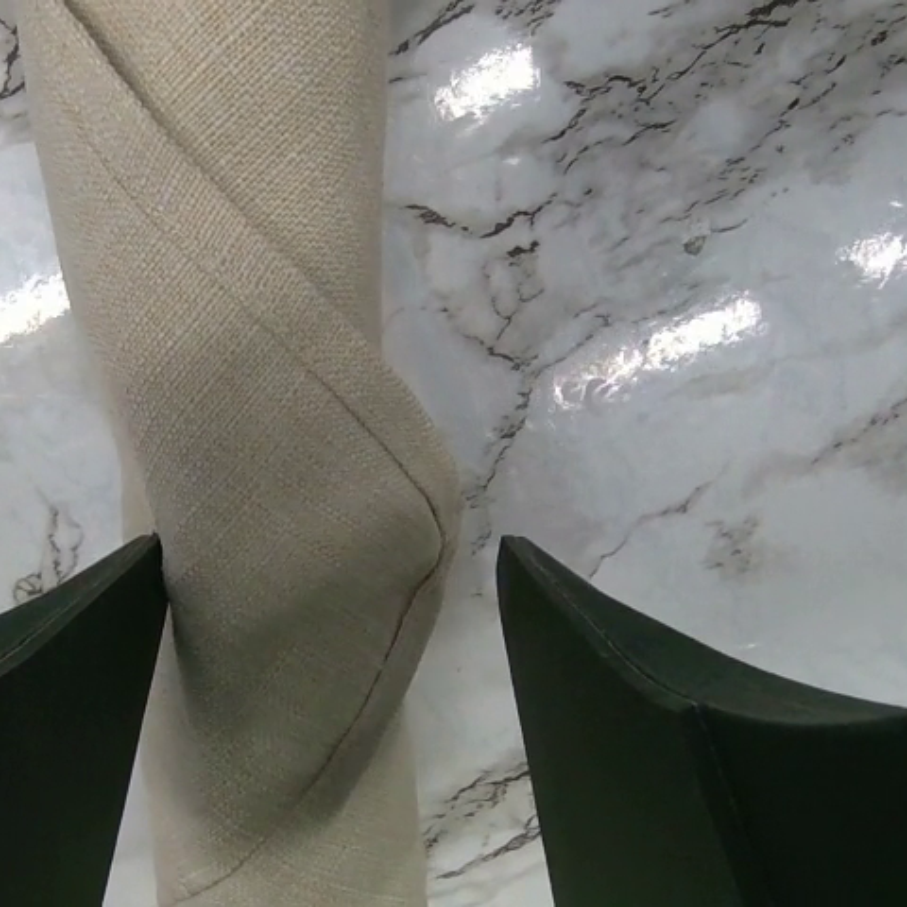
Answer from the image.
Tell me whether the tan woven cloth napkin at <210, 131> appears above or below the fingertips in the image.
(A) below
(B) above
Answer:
(B)
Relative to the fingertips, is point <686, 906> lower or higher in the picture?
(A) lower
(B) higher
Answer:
(A)
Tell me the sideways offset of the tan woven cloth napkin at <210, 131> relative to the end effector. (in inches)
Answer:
0.6 inches left.
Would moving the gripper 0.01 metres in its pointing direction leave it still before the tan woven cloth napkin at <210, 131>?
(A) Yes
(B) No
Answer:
(A)
